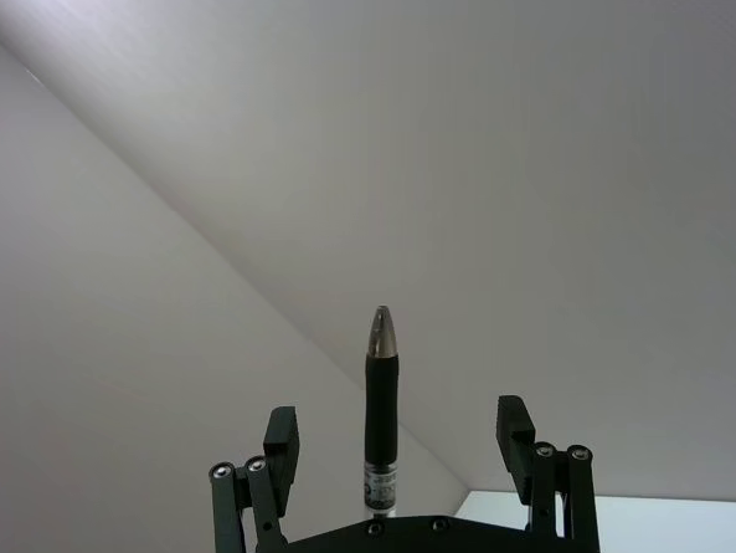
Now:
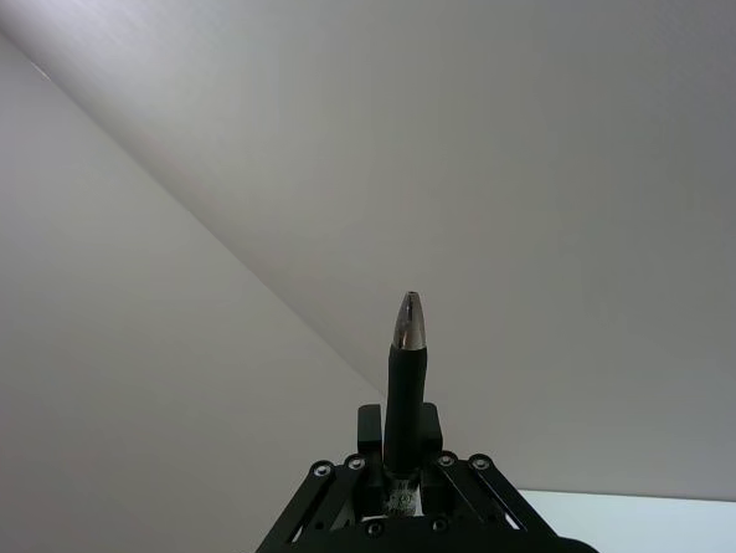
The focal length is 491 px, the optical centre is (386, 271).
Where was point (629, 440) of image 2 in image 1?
[610, 442]
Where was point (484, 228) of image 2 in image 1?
[471, 241]
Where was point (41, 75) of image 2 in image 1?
[38, 83]
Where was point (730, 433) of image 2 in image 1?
[701, 434]
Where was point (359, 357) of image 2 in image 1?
[351, 362]
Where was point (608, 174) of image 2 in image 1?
[585, 194]
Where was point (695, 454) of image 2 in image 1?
[670, 455]
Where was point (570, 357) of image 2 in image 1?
[553, 363]
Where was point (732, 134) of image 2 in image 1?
[693, 162]
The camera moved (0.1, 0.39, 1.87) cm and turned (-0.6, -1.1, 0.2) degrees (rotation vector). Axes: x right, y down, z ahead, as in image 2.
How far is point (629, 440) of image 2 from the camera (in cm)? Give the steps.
In image 1: (610, 442)
Lens distortion: small
Corrected for the turn = (610, 442) rotated by (0.6, 1.1, -0.2) degrees = (621, 437)
Shift in x = 621 - 629 = -8 px, too small to triangulate
Depth: about 41.5 cm
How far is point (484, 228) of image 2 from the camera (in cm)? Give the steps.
In image 1: (471, 241)
Lens distortion: small
Corrected for the turn = (471, 241) rotated by (0.6, 1.1, -0.2) degrees = (481, 235)
Shift in y = 235 - 228 = 7 px, too small to triangulate
Depth: about 34.9 cm
